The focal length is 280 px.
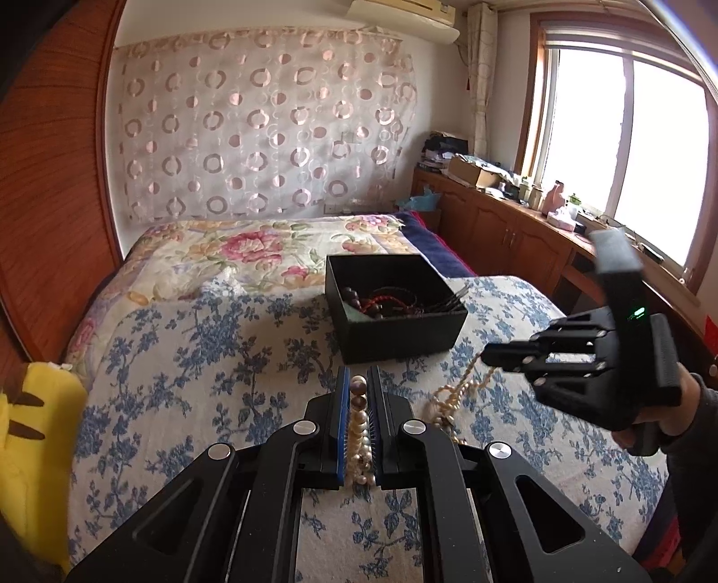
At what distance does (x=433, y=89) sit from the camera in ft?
5.652

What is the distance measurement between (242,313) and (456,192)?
72.13 inches

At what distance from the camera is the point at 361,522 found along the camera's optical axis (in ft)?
0.493

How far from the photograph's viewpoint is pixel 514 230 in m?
1.353

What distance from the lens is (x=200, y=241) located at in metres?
1.080

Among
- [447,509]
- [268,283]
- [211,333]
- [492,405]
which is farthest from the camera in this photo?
[268,283]

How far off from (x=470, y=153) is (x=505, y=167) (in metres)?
0.321

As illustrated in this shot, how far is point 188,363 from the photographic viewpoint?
24.3 centimetres

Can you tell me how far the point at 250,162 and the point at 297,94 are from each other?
60.6 centimetres

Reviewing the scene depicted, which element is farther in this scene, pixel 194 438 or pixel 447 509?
pixel 194 438

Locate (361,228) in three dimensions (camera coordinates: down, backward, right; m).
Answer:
(-0.380, -1.341, 0.013)

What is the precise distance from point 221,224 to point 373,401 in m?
1.401

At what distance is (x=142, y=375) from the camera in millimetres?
217

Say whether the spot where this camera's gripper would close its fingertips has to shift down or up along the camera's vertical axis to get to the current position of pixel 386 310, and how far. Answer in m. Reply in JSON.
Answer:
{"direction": "up", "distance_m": 0.029}

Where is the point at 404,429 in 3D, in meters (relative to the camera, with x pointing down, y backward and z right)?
(0.038, -0.077, 0.014)

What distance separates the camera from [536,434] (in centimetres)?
21.3

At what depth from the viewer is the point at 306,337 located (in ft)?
0.978

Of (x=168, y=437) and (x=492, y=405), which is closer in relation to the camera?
(x=168, y=437)

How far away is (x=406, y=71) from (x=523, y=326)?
223.4 cm

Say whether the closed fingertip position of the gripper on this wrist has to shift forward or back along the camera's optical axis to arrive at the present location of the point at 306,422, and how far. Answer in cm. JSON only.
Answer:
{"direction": "back", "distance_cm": 4.9}

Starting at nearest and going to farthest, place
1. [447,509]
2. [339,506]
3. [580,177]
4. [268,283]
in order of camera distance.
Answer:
[447,509] → [339,506] → [268,283] → [580,177]

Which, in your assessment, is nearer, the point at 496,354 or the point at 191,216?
the point at 496,354

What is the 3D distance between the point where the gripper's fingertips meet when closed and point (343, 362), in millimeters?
146

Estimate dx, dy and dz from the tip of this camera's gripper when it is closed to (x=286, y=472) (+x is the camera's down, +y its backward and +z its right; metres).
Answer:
(0.008, 0.070, -0.018)

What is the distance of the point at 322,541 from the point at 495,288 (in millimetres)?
434

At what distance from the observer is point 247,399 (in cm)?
22.4

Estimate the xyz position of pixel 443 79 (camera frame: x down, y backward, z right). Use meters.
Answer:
(-1.913, -1.669, 0.716)
